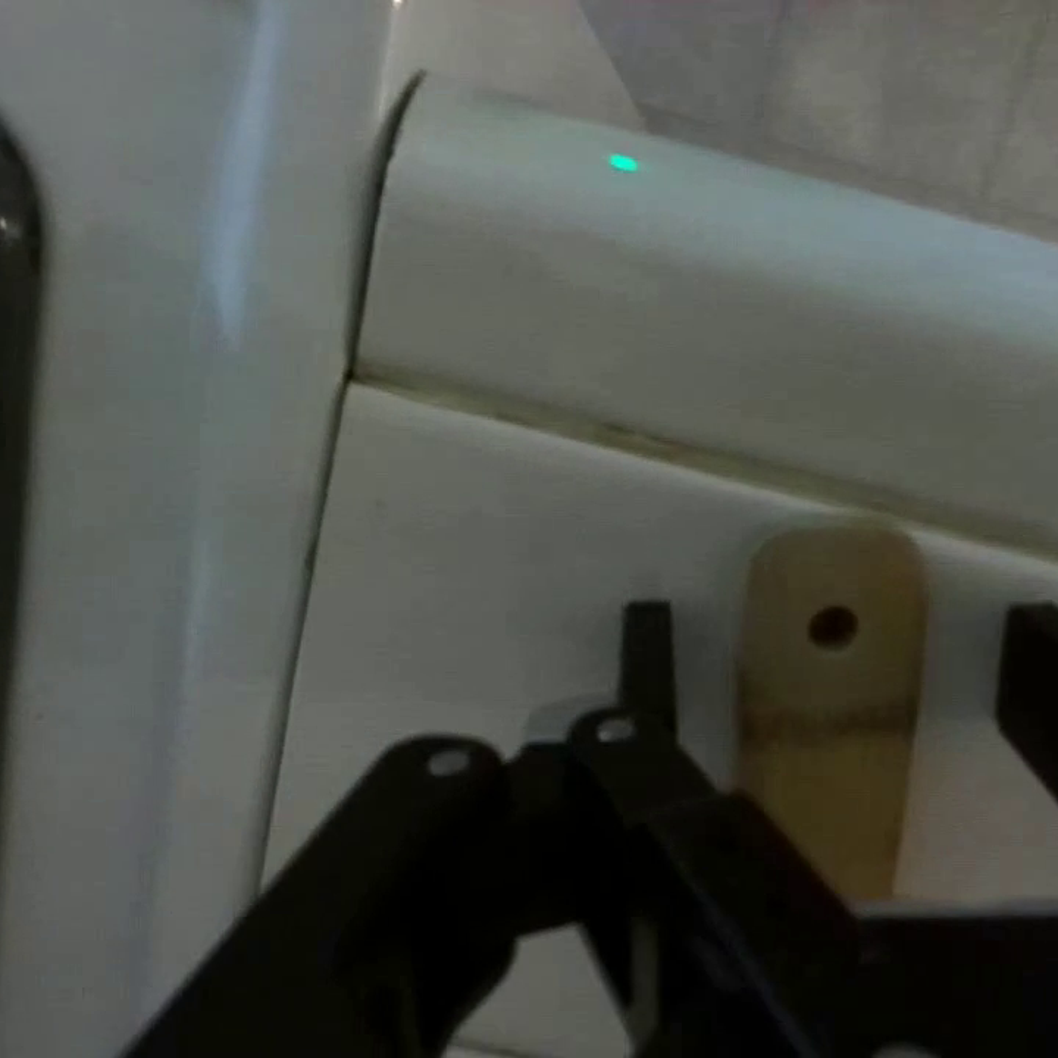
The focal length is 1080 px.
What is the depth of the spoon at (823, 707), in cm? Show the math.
True size ≈ 2.7 cm
Edge pixels: (738, 700), (916, 716)
Size in pixels = √((916 - 738)² + (716 - 700)²) = 179 px
Depth = focal length × true size / size in pixels = 1080 × 2.7 / 179 = 16.3 cm
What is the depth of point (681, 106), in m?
1.069
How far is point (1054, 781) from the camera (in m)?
0.148
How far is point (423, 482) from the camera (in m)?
0.164
